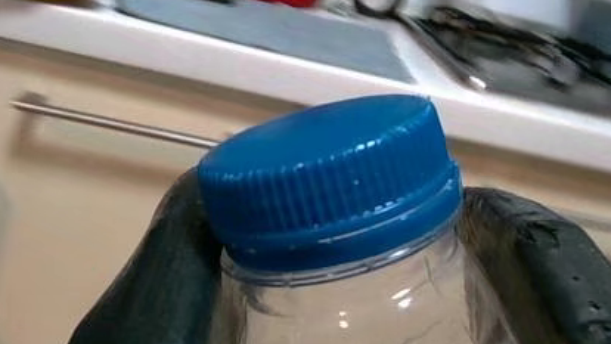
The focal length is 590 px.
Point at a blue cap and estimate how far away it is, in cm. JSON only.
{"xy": [341, 182], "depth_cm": 6.4}
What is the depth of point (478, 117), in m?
0.510
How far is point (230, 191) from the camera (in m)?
0.067
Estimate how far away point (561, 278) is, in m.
0.066
